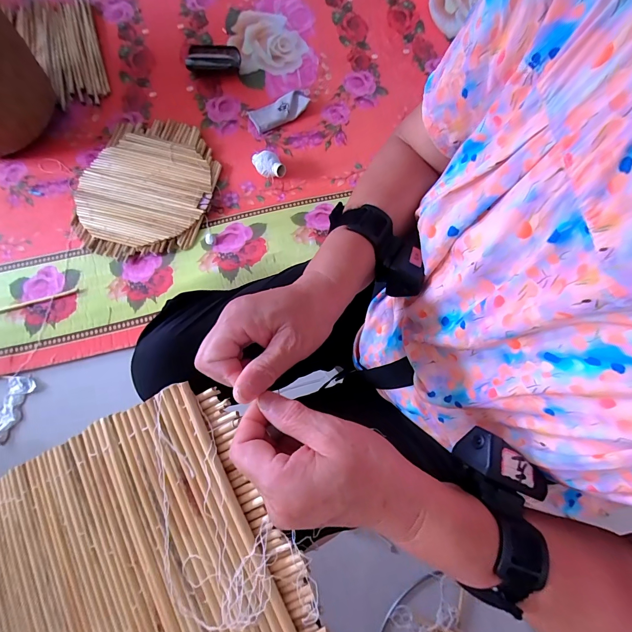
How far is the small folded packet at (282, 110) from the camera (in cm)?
92.9
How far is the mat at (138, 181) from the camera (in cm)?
84.3
